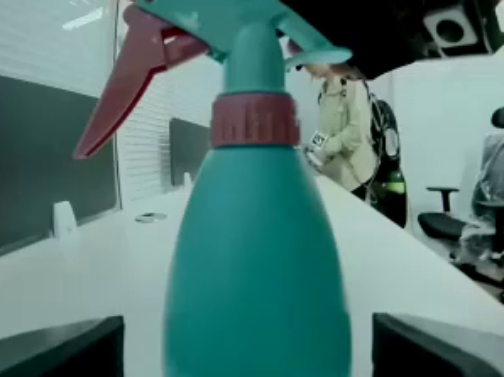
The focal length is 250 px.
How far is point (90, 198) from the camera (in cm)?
45.5
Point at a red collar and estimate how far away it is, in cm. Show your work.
Position in the image: (257, 120)
Endpoints: (211, 121), (294, 119)
Apparent size = sqrt((294 - 211)^2 + (121 - 119)^2) = 83 px
True size: about 3.1 cm
Depth = focal length * true size / apparent size = 250 * 3.1 / 83 = 9.3 cm
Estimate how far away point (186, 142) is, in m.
0.972
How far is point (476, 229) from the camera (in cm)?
109.9
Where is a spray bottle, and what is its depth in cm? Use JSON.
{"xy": [257, 318], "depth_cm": 7.4}
